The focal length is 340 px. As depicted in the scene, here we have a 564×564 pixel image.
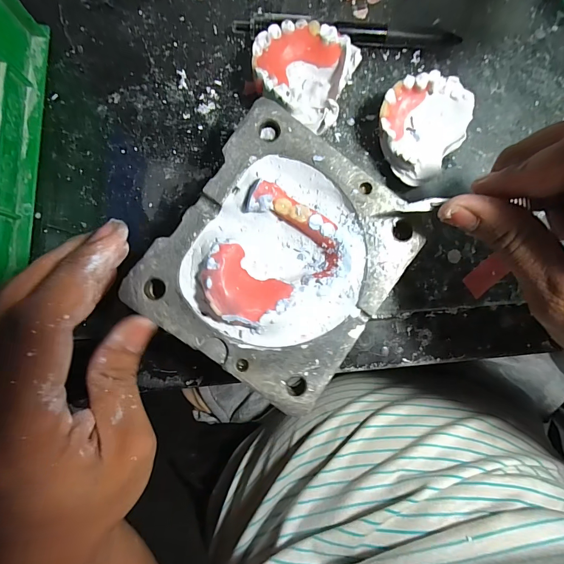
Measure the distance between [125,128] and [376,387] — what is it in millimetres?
283

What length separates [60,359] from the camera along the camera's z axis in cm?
12.4

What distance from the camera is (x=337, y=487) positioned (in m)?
0.26

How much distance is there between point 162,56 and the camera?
0.21m

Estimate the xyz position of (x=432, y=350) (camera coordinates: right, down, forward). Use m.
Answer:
(0.102, 0.046, 0.230)

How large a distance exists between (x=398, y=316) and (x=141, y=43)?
0.24m

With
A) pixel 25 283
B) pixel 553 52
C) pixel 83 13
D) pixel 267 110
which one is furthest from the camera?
pixel 553 52

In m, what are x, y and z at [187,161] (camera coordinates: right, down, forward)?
(-0.059, -0.075, 0.213)

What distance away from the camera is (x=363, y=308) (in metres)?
0.18

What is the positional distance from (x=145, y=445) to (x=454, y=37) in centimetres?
30.2

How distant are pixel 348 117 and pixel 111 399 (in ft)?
0.70

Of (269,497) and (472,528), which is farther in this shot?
(269,497)

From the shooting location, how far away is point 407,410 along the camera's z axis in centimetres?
27.9

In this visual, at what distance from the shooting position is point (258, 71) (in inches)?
7.55

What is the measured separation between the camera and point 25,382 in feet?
0.38

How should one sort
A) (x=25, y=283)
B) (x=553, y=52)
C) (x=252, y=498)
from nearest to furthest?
(x=25, y=283)
(x=553, y=52)
(x=252, y=498)

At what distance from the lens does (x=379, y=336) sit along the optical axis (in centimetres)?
22.7

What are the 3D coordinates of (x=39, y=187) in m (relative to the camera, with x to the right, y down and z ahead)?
(-0.143, -0.056, 0.201)

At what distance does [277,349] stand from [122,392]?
0.254 ft

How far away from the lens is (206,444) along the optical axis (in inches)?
16.56

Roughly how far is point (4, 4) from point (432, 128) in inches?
9.65

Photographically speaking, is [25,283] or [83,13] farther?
[83,13]

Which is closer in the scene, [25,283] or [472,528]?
[25,283]
